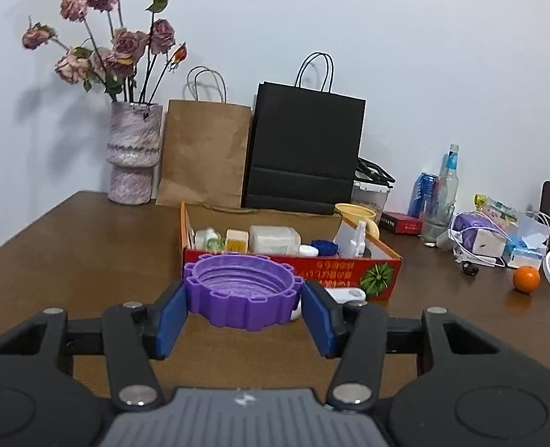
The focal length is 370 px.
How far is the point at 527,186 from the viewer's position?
1.107 meters

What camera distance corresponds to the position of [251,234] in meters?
0.675

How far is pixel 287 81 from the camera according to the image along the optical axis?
0.898m

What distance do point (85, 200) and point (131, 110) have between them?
0.797 feet

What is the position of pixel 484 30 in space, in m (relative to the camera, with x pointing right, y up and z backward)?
(0.694, 0.601, -0.919)

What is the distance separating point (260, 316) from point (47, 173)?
38.88 inches

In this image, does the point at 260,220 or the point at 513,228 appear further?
the point at 513,228

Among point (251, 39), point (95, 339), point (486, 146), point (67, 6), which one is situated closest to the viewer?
point (95, 339)

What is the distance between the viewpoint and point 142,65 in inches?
30.64

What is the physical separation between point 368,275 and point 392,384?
202 millimetres

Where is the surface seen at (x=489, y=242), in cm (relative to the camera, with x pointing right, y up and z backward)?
(52.6, -5.5, -78.9)

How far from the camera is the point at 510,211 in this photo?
1026 millimetres

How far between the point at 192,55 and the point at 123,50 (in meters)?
0.248

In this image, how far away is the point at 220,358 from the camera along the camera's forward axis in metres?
0.369

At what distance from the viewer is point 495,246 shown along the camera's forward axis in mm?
790

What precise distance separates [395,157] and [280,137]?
1.241 ft

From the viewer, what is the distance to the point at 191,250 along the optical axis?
1.496ft

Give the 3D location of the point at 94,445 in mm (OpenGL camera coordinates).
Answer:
(-27, -36, -45)

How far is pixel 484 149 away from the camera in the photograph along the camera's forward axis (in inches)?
40.84

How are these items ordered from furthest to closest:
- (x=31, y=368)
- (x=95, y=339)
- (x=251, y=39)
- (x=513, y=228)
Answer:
(x=513, y=228), (x=251, y=39), (x=95, y=339), (x=31, y=368)

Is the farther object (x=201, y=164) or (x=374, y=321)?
(x=201, y=164)

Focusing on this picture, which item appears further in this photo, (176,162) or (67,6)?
(176,162)

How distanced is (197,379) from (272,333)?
12.6 centimetres
